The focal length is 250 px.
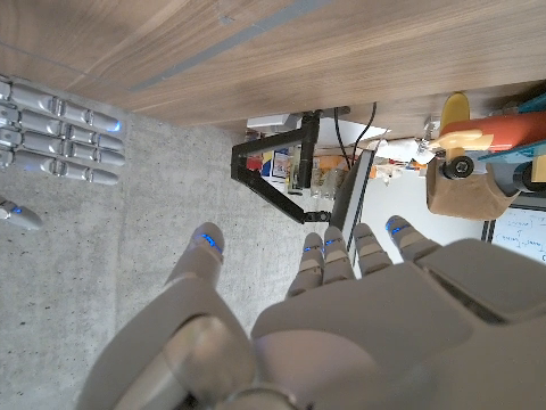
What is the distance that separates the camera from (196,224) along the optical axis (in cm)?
105.5

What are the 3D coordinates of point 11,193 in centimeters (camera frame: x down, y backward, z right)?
(-2.6, -65.6, -66.2)

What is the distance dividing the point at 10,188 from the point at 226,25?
0.713 meters

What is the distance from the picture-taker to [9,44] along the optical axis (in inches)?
18.45

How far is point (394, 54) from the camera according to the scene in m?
0.326

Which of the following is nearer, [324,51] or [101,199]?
[324,51]

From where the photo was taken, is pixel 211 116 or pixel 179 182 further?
pixel 179 182

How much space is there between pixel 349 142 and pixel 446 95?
41.5 cm

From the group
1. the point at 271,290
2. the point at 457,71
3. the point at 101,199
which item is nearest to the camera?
the point at 457,71

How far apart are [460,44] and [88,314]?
1.063m

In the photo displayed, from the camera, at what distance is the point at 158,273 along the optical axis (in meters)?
0.954

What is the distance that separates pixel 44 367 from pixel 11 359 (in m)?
0.084

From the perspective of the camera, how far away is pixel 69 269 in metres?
0.753

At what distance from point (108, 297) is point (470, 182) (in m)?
1.680

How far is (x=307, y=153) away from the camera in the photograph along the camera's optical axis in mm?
634

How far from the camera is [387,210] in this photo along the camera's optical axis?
2134 mm

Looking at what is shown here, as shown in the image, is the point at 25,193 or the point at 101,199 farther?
the point at 101,199

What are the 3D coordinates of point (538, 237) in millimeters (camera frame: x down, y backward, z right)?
(160, -1305, 1412)

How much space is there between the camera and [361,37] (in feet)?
0.990

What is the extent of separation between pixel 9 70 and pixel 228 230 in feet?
2.635

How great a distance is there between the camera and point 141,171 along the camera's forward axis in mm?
876

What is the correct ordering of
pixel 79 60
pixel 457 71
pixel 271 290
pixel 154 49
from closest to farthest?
pixel 457 71 < pixel 154 49 < pixel 79 60 < pixel 271 290

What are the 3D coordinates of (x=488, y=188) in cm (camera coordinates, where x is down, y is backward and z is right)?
(-7.6, -128.3, 111.2)
